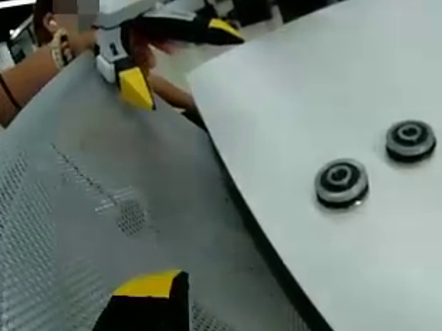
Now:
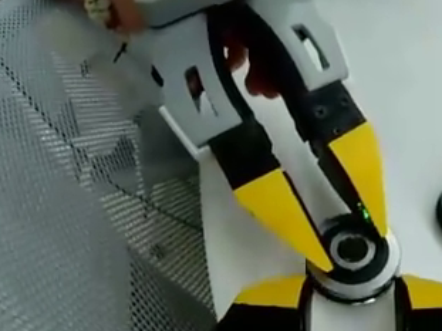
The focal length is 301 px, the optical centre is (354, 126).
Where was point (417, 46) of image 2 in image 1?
[353, 59]
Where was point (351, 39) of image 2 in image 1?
[305, 67]
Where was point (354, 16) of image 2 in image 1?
[302, 49]
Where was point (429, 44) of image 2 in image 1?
[362, 56]
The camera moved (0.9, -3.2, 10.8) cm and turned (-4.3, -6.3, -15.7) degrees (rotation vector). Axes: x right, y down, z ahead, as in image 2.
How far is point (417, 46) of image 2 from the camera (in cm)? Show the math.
Match in image 1: (353, 59)
Lens distortion: small
Without the rotation = (353, 59) rotated by (4.3, 6.3, 15.7) degrees = (408, 41)
Disparity in x = 408 − 417 = -9 px, too small to triangulate
Depth ≈ 30.3 cm
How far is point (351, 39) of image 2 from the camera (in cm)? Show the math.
Match in image 1: (305, 67)
Lens distortion: small
Without the rotation = (305, 67) rotated by (4.3, 6.3, 15.7) degrees = (359, 37)
Disparity in x = 359 − 351 = 8 px, too small to triangulate
Depth ≈ 32.0 cm
